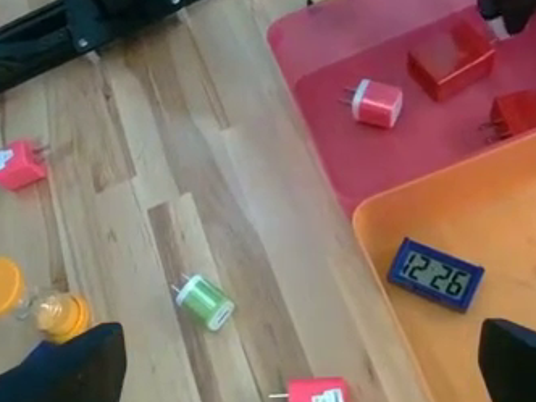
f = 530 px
Would moving right or moving left take the gripper toward the blue digital clock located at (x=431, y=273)? right
Hey, if I nudge the gripper 45cm forward, are the fingertips going to end up past the blue digital clock? Write 1 for yes and 0 for no. 1
